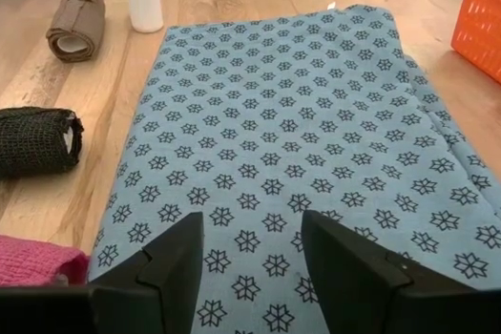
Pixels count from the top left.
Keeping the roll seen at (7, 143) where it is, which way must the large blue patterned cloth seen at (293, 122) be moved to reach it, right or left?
left
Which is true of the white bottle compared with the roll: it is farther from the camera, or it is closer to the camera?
farther
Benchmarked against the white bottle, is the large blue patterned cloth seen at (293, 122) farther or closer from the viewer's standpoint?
closer
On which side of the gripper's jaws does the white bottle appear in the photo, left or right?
left
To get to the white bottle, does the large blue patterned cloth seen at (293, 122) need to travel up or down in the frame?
up
